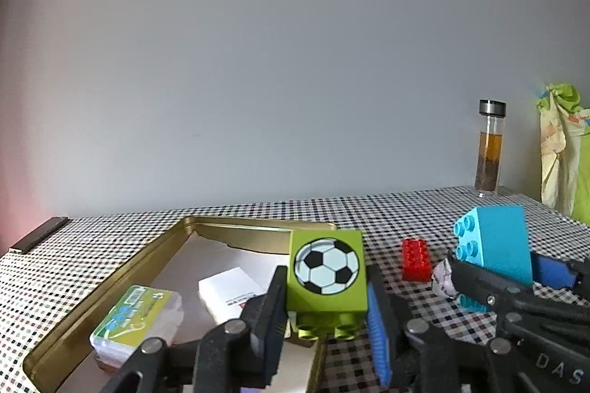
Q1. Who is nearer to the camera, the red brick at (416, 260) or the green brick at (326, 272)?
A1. green brick

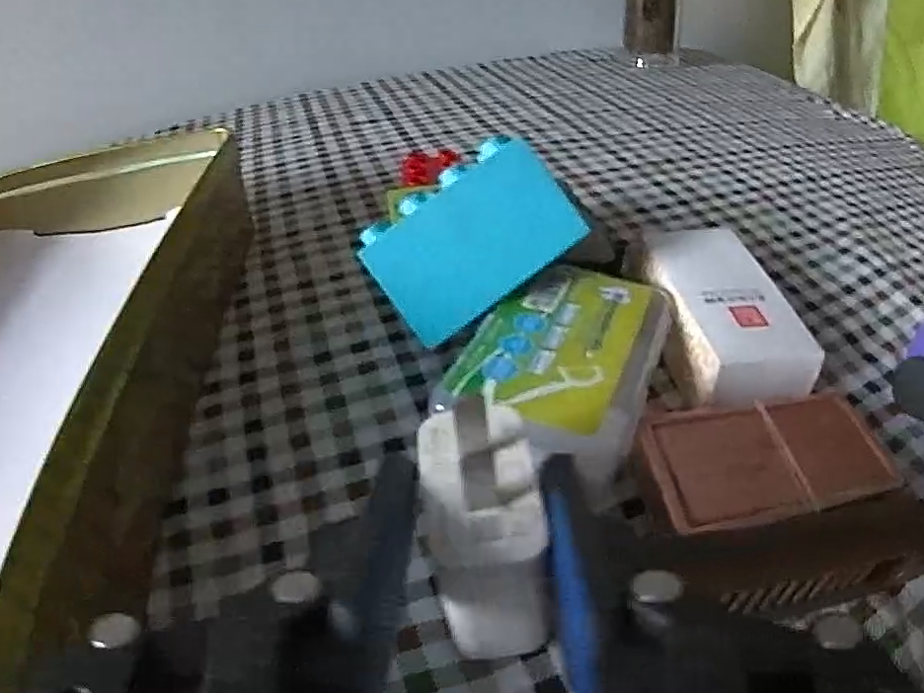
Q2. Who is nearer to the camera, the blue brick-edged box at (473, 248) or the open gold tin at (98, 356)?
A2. open gold tin

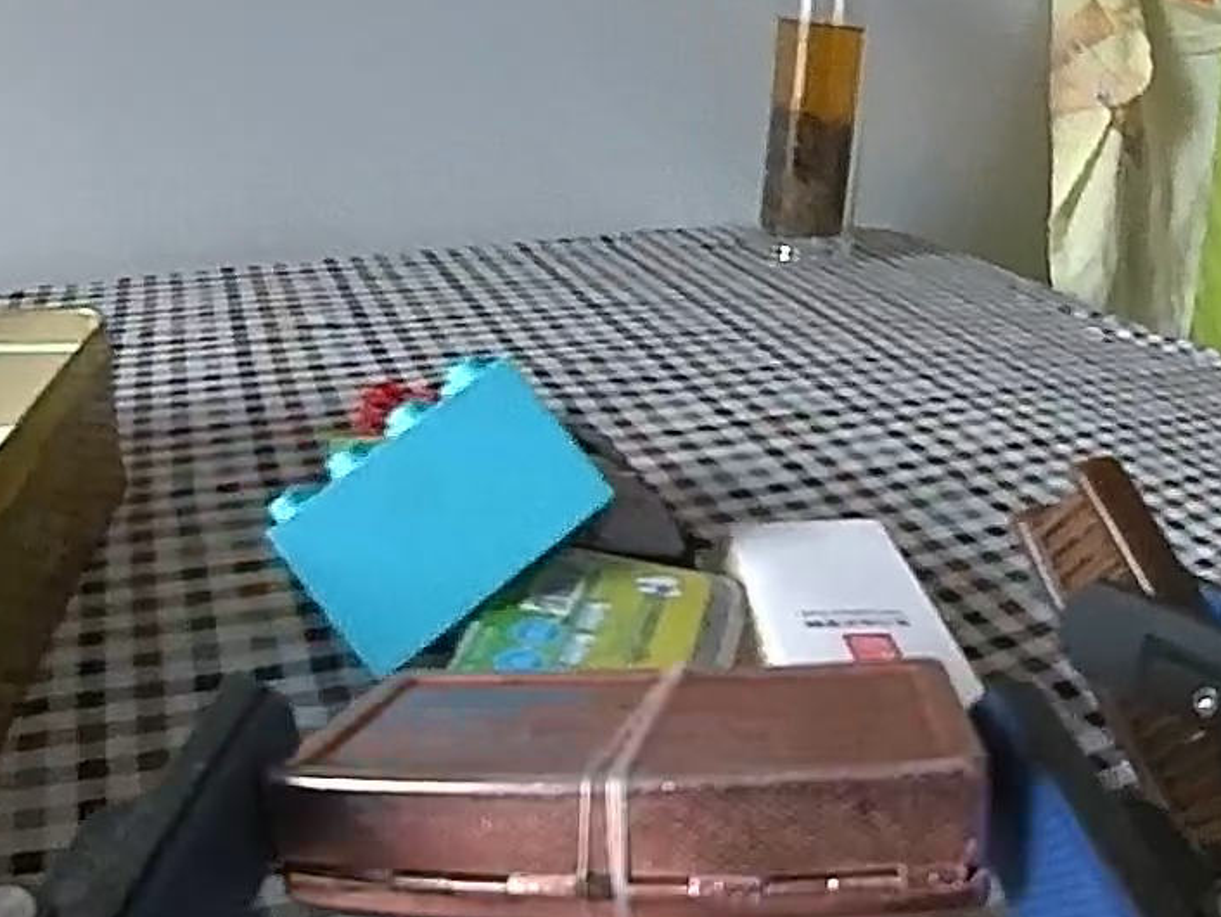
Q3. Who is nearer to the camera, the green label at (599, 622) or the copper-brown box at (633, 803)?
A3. copper-brown box

